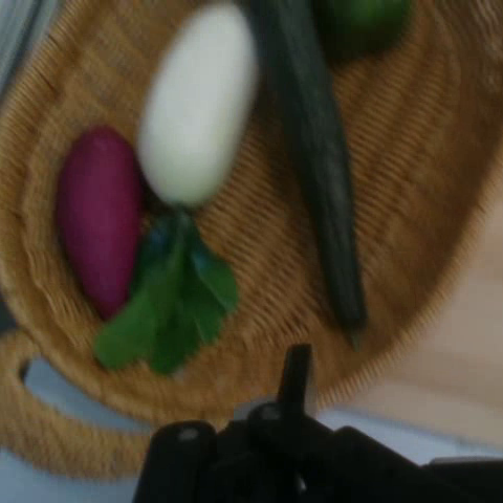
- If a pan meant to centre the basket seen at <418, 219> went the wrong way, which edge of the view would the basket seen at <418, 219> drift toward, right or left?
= right
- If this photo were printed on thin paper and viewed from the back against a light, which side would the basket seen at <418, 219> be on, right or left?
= left
